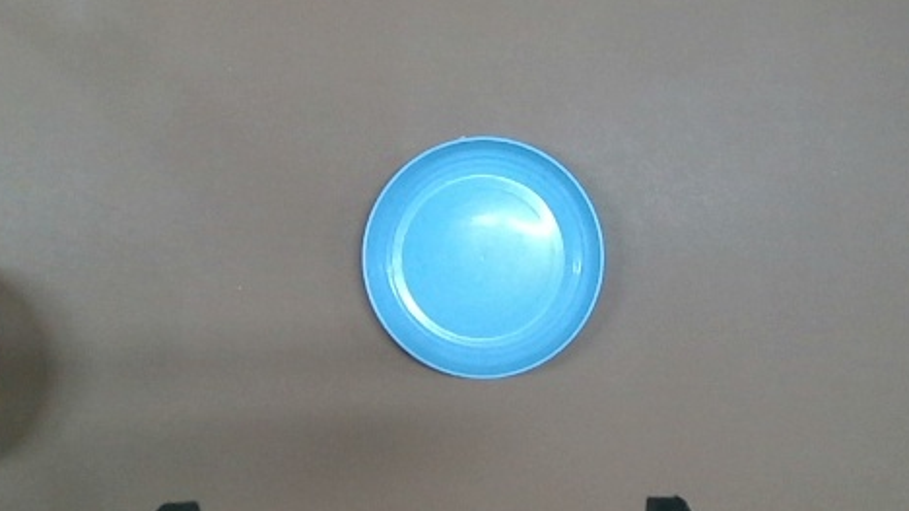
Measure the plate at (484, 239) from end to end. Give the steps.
Actual size ≈ 19.8 cm
Opposite edges: (483, 138), (483, 377)
Apparent size = 377 - 138 = 239 px
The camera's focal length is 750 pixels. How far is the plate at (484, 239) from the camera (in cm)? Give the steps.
Distance from the camera = focal length · actual size / apparent size = 750 · 19.8 / 239 = 62.1 cm
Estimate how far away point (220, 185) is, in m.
0.647
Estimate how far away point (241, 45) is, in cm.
64.9
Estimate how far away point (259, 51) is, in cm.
64.8
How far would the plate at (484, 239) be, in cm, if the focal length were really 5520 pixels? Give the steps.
Distance from the camera = focal length · actual size / apparent size = 5520 · 19.8 / 239 = 457.3 cm
